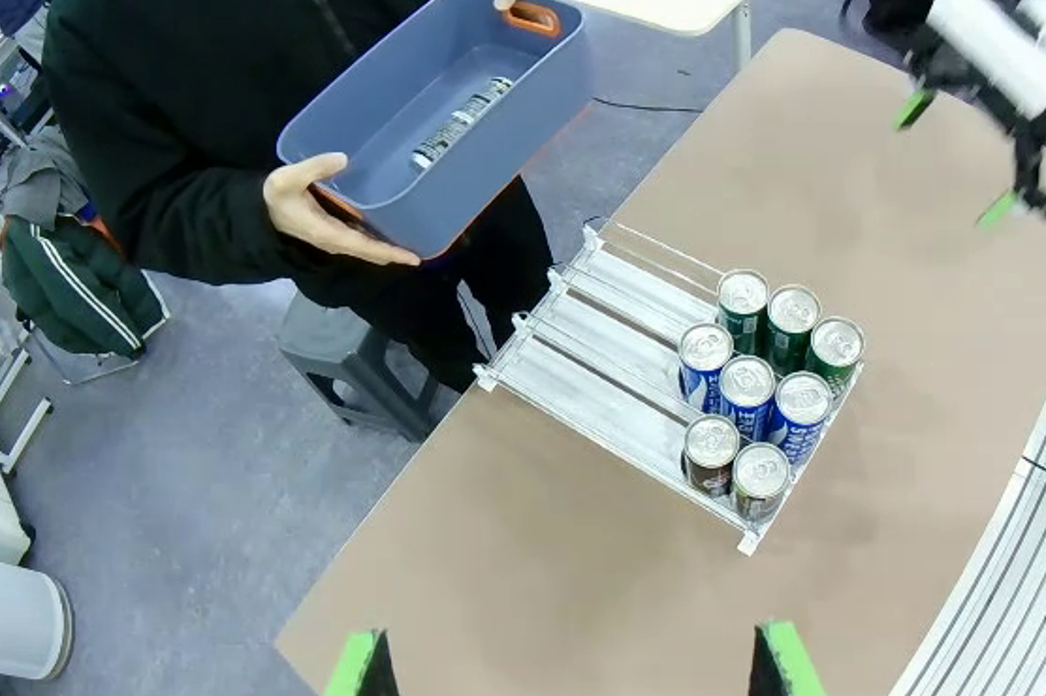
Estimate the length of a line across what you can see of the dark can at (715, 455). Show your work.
True size ≈ 4.7 cm
Endpoints: (684, 449), (734, 459)
Size in the image = √((734 - 684)² + (459 - 449)²) = 51 px
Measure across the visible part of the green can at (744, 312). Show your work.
True size ≈ 4.4 cm
Endpoints: (720, 311), (765, 313)
Size in the image = √((765 - 720)² + (313 - 311)²) = 45 px
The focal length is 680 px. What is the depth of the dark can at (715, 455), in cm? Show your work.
Depth = focal length × true size / size in the image = 680 × 4.7 / 51 = 62.7 cm
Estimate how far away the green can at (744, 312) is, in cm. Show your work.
Depth = focal length × true size / size in the image = 680 × 4.4 / 45 = 66.5 cm
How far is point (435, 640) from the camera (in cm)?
72.4
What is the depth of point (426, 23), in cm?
60.6
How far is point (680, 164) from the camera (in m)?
0.872
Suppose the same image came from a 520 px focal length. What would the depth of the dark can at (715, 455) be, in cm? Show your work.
Depth = focal length × true size / size in the image = 520 × 4.7 / 51 = 47.9 cm
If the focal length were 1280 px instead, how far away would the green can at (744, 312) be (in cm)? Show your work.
Depth = focal length × true size / size in the image = 1280 × 4.4 / 45 = 125.2 cm
